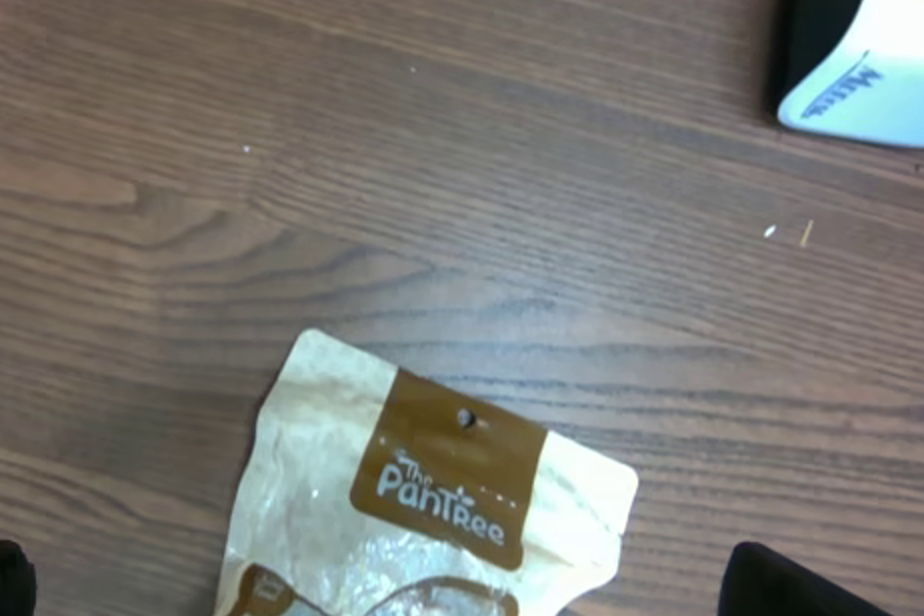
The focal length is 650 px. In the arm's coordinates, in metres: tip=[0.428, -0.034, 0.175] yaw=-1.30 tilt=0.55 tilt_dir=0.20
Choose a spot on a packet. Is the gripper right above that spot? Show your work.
Packet: pixel (427, 529)
Where the gripper would land: (347, 467)
Offset right in the image ~ 0.033 m
Offset up in the image ~ -0.024 m
Image right, in the arm's axes = (cos(yaw), sin(yaw)) = (cos(-1.30), sin(-1.30)) = (0.267, -0.964)
Image up, in the arm's axes = (-sin(yaw), cos(yaw)) = (0.964, 0.267)
Move = offset right * image right + offset up * image up = 0.033 * (0.267, -0.964) + (-0.024) * (0.964, 0.267) = (-0.014, -0.038) m
New position = tip + move = (0.428, -0.034) + (-0.014, -0.038) = (0.414, -0.072) m
Length of the move = sqrt((-0.014)**2 + (-0.038)**2) = 0.040 m
Lined up (within 0.02 m)? 0.040 >= 0.02, so no
